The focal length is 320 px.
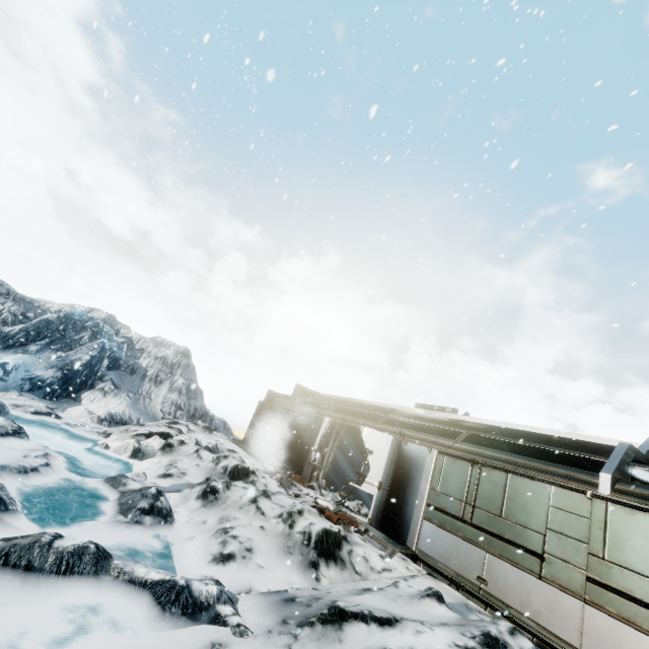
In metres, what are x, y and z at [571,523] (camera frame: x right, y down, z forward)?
(4.81, 3.88, 6.32)

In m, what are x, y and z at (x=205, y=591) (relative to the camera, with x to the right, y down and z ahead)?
(-1.85, 4.15, 5.04)

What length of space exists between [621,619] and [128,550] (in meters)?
8.64

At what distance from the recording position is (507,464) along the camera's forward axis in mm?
8055

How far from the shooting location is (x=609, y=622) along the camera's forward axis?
5.38 m

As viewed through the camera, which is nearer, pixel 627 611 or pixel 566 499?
pixel 627 611

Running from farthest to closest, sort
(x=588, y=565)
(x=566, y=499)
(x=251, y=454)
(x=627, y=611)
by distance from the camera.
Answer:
(x=251, y=454)
(x=566, y=499)
(x=588, y=565)
(x=627, y=611)

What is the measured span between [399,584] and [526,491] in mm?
3416

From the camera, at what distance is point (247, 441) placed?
65.3 feet

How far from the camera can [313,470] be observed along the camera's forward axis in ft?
45.0

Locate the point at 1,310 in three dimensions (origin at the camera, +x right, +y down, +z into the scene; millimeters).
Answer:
(-19875, -842, 19969)

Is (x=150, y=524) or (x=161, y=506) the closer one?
(x=150, y=524)

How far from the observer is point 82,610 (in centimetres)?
441

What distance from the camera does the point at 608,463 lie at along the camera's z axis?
6715 mm

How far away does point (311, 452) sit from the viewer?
13.6 metres

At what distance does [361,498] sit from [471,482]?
1233 cm

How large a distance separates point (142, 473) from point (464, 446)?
999 centimetres

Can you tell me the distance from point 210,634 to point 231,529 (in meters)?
2.78

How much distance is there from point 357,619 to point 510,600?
155 inches

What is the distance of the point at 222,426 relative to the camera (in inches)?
995

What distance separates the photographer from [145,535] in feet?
22.0

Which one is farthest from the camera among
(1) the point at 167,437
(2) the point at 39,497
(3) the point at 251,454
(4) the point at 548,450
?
(3) the point at 251,454

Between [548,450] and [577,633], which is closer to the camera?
[577,633]
